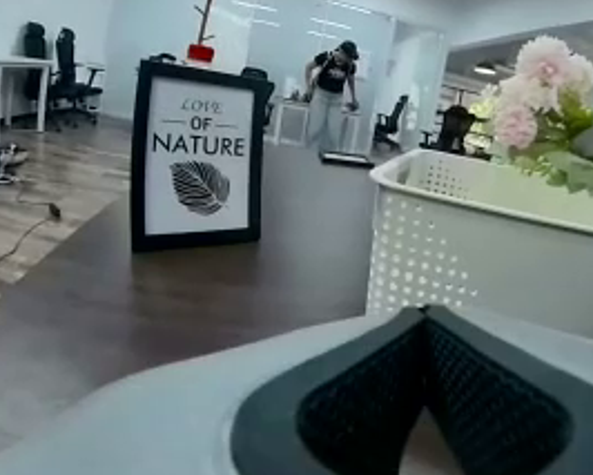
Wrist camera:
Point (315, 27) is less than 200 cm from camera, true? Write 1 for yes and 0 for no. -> 0
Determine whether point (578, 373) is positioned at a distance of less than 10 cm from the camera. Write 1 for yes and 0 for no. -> 1
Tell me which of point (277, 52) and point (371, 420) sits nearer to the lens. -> point (371, 420)
